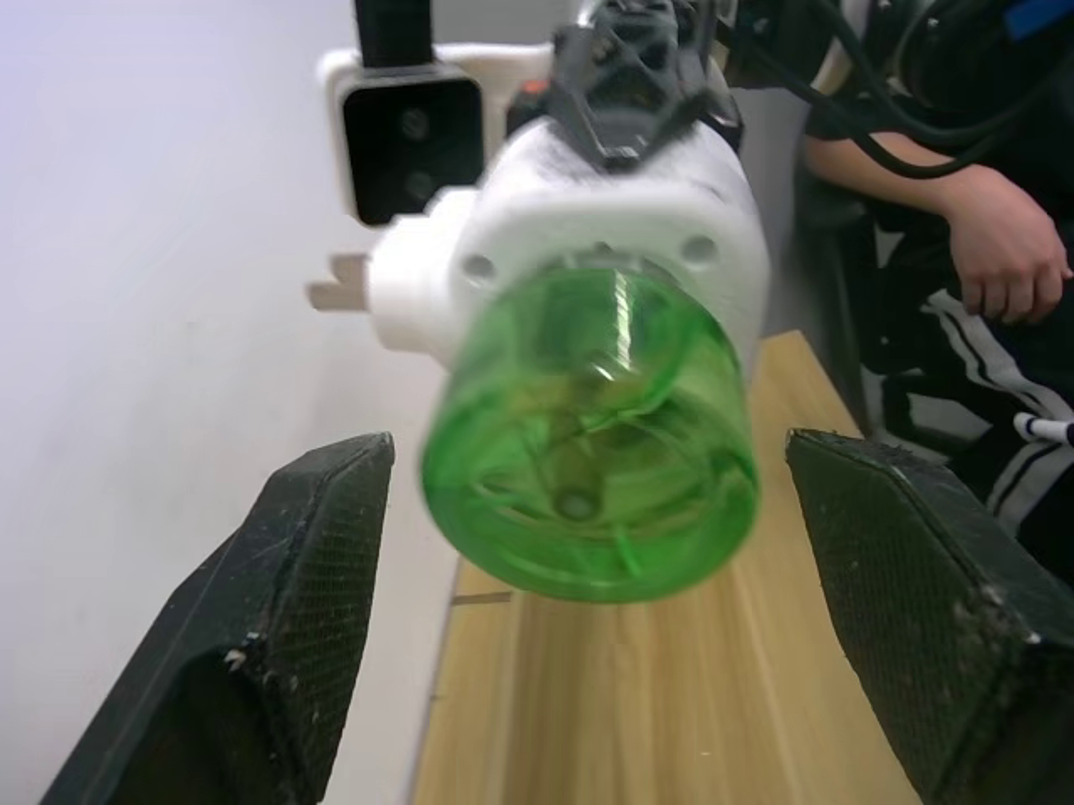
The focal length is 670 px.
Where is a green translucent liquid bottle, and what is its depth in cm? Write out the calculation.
Position in the image: (591, 473)
Edges: (590, 269), (590, 601)
Apparent span = 601 − 269 = 332 px
Real span ≈ 4.9 cm
Depth = focal length × real span ÷ apparent span = 670 × 4.9 ÷ 332 = 9.9 cm
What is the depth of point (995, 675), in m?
0.06
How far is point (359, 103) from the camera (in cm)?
17.6
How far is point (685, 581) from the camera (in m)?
0.09
